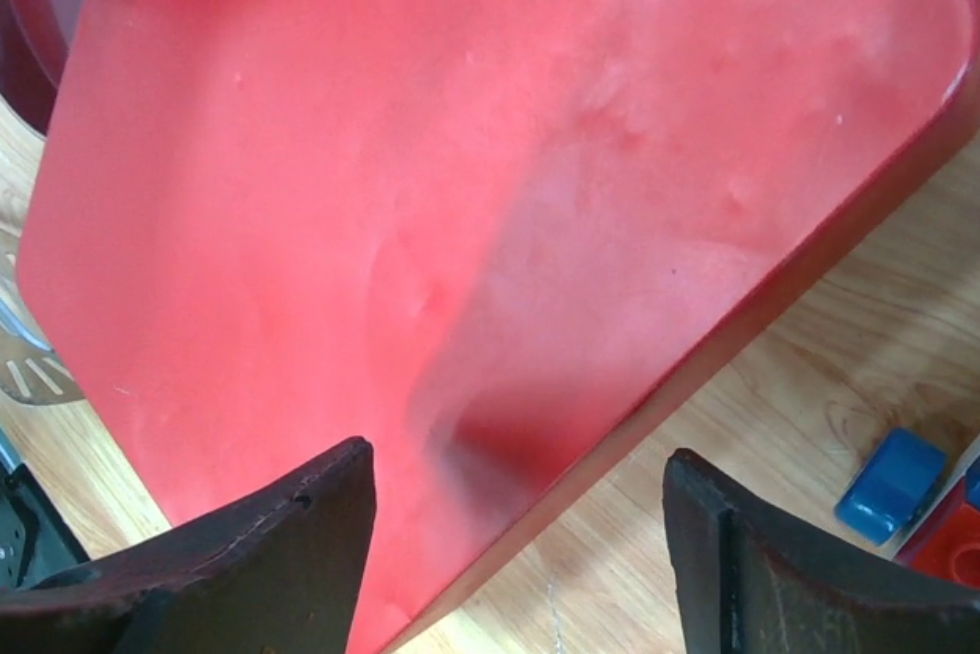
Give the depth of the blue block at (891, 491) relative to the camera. About 15.0 centimetres.
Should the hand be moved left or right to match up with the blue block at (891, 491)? Right, judging by the image.
